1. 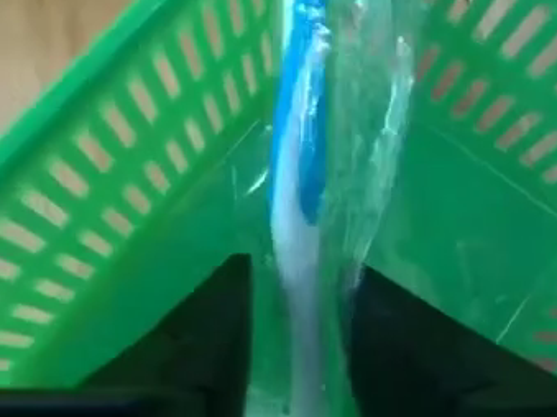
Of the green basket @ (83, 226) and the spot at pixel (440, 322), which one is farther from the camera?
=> It's the green basket @ (83, 226).
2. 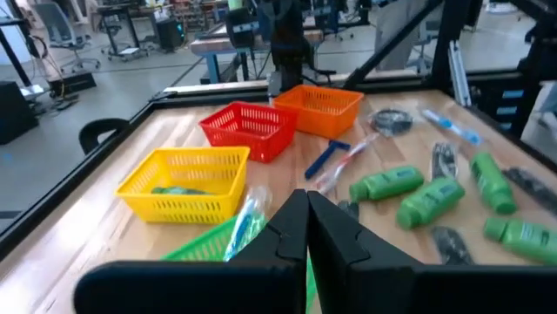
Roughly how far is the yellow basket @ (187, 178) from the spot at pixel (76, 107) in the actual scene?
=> They're about 3.479 m apart.
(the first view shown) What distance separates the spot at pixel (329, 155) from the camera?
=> Looks like 0.103 m.
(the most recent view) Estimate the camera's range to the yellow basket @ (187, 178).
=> About 0.436 m from the camera.
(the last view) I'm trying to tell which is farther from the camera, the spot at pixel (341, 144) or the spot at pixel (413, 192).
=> The spot at pixel (341, 144) is farther.
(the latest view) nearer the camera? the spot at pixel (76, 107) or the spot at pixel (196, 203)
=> The spot at pixel (196, 203) is closest.
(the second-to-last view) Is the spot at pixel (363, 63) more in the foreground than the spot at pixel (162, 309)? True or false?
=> True.
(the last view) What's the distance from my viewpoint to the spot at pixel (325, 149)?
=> I'd estimate 0.491 m.
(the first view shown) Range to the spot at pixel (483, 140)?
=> About 0.141 m.
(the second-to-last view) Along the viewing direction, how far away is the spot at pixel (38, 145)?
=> Maybe 0.089 m.
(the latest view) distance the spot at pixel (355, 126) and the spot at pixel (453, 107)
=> Roughly 0.225 m.
